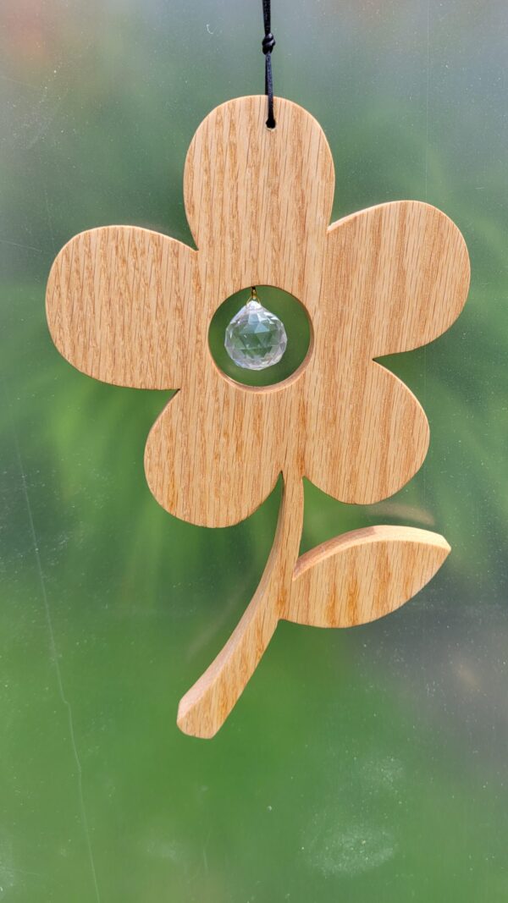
The wooden stem at pixel <251, 625> — how long is it?
92 mm
The wooden leaf at pixel <362, 575> — how long is it?
60 mm
Please work out how wide the wooden flower ornament at pixel <295, 417> is.
120 mm
What's the minimum gripper opening that fits around the wooden stem at pixel <251, 625>?
11 mm
How about the crystal prism ball at pixel <255, 337>, does it exceed 8.6 mm across? Reply YES or NO.
YES
